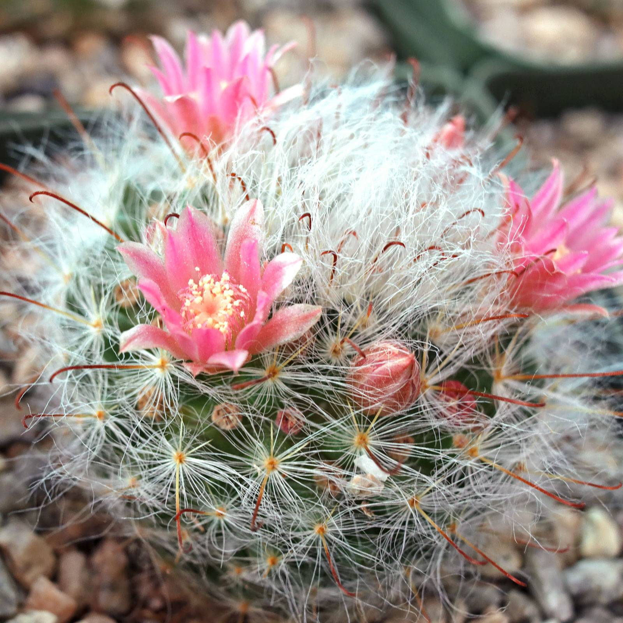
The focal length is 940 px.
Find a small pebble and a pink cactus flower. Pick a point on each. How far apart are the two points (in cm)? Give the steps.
Small pebble: at (110, 579), depth ~ 10.1 cm
Pink cactus flower: at (215, 293), depth ~ 8.1 cm
Offset across the image ~ 3.3 cm
Depth offset = 10.1 - 8.1 = 2.0 cm
Straight-line distance = sqrt(offset across the image**2 + depth offset**2) = sqrt(3.3**2 + 2.0**2) = 3.9 cm
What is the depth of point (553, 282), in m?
0.09
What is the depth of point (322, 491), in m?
0.08
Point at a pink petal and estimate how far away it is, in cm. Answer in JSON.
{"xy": [190, 249], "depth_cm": 8.1}
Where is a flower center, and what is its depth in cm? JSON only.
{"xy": [215, 305], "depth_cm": 8.1}
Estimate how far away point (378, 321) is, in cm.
8.5
